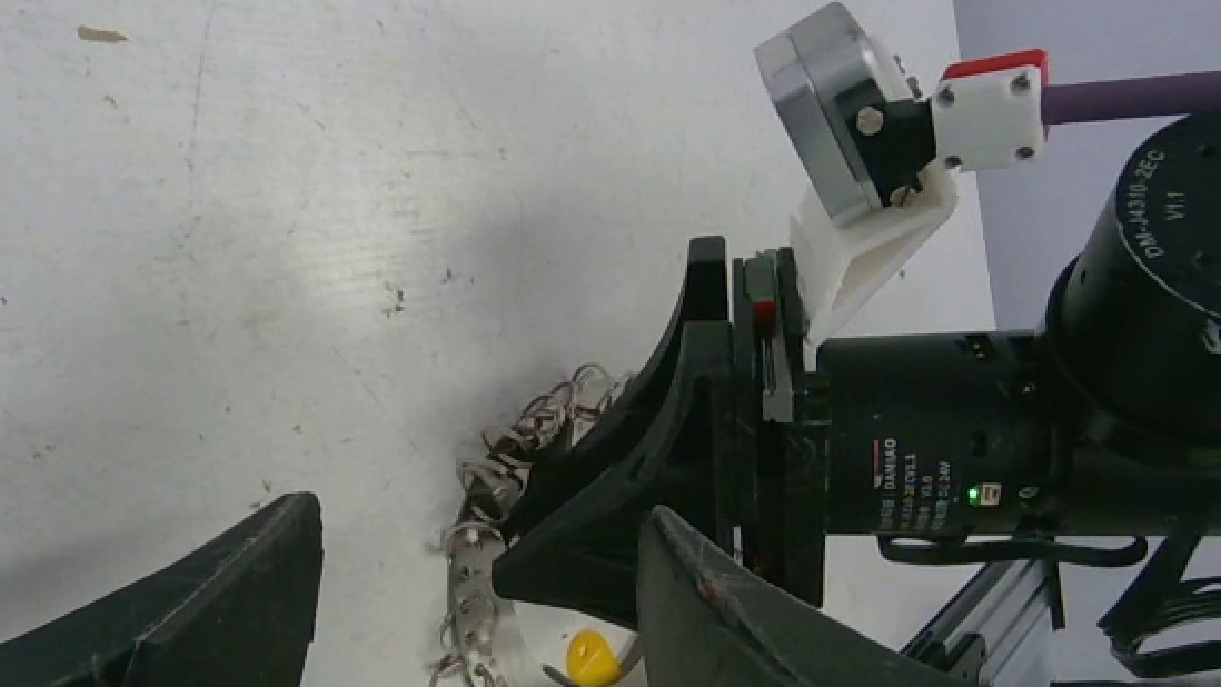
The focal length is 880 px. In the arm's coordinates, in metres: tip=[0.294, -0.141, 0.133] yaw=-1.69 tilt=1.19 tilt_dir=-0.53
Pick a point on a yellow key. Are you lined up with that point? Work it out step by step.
Yellow key: pixel (590, 665)
Going straight down, the gripper lands at: (176, 523)
Offset right in the picture ≈ 0.171 m
Offset up in the picture ≈ -0.053 m
Picture right, in the arm's axes = (cos(yaw), sin(yaw)) = (cos(-1.69), sin(-1.69)) = (-0.119, -0.993)
Picture up, in the arm's axes = (-sin(yaw), cos(yaw)) = (0.993, -0.119)
Move = offset right * picture right + offset up * picture up = 0.171 * (-0.119, -0.993) + (-0.053) * (0.993, -0.119) = (-0.073, -0.163) m
Target = tip + move = (0.294, -0.141) + (-0.073, -0.163) = (0.221, -0.304) m
Length of the move = sqrt((-0.073)^2 + (-0.163)^2) = 0.179 m
Lined up (within 0.02 m)? 0.179 >= 0.02, so no
